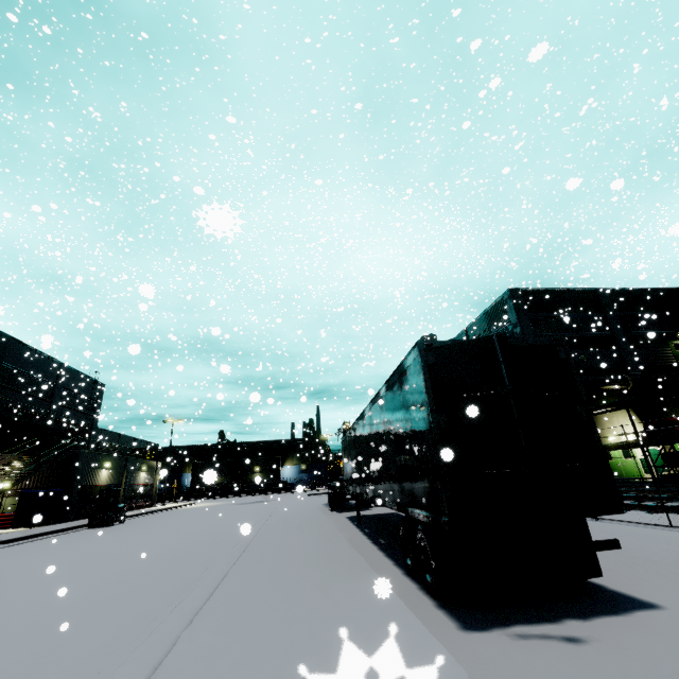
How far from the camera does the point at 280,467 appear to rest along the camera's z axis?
68.1 m

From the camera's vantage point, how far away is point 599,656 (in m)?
3.53

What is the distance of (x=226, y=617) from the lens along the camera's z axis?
13.3 ft

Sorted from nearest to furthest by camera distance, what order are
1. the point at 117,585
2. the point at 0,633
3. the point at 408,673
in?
the point at 408,673 < the point at 0,633 < the point at 117,585

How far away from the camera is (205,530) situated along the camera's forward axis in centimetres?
1512

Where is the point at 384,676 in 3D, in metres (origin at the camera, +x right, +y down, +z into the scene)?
(0.04, 0.29, 0.29)

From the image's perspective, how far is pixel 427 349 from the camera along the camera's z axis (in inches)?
226

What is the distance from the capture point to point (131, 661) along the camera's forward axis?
3.09 metres

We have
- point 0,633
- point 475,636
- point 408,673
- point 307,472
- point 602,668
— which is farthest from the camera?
point 307,472

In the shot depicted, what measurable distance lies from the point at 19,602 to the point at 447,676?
325 inches

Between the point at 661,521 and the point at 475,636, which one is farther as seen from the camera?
the point at 661,521

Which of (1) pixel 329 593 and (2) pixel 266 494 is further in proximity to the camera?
(2) pixel 266 494

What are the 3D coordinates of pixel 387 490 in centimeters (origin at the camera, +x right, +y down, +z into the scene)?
(120, 377, 846)

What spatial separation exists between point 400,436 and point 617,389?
85.7 feet

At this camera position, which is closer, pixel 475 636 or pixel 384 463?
pixel 475 636

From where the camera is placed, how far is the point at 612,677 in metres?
3.18

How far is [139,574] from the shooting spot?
309 inches

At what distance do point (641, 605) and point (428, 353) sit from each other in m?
4.47

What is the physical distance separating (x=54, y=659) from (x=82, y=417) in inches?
1760

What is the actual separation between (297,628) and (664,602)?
16.8ft

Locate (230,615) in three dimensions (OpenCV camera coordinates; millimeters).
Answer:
(-1316, 3345, 4109)

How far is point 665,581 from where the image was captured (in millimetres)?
5484

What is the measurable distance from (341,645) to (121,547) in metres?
12.7
